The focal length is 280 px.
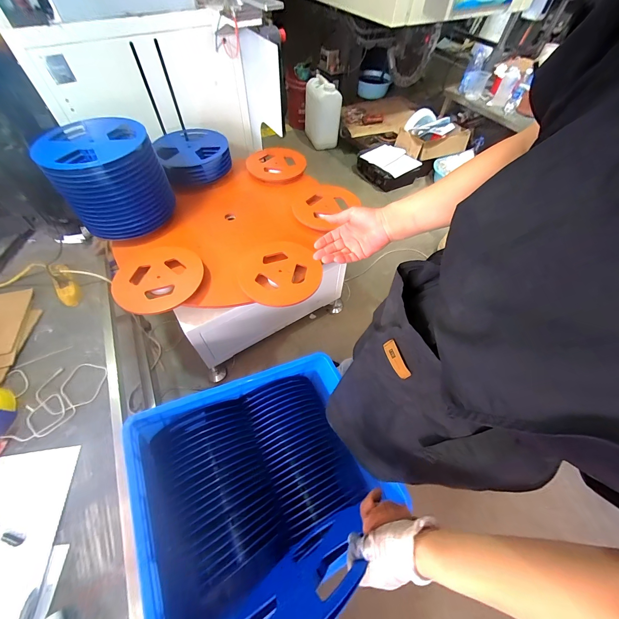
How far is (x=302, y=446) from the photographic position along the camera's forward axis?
31.57 inches

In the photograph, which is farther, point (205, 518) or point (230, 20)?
point (230, 20)

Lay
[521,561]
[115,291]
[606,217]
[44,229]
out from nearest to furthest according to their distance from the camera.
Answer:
1. [606,217]
2. [521,561]
3. [115,291]
4. [44,229]

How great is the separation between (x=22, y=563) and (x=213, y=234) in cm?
96.6

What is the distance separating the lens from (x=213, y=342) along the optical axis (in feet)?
3.481

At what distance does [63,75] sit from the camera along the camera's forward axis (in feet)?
3.385

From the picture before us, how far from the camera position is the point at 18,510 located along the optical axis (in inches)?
24.19

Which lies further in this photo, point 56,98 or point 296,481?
point 56,98

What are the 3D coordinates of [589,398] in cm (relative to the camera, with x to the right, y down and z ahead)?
(15.9, 5.1, 16.0)

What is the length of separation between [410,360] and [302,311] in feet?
2.967

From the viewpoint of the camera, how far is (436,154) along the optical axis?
80.90 inches

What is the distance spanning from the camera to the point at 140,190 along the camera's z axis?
3.132 ft

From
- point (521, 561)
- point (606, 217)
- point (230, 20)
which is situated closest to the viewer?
point (606, 217)

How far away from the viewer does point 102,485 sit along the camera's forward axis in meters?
0.670

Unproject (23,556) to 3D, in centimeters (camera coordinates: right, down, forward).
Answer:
(-58.5, 50.4, 57.5)

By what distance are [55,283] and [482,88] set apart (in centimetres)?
276.7

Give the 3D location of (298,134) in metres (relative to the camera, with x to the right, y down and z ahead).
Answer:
(-0.094, -1.511, 2.433)

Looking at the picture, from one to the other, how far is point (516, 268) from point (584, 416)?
10.6 centimetres

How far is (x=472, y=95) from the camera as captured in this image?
6.644ft

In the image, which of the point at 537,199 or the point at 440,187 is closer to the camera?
the point at 537,199

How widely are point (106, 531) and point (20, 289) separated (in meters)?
0.843

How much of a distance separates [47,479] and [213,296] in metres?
0.590

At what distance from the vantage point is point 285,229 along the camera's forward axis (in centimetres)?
120.3
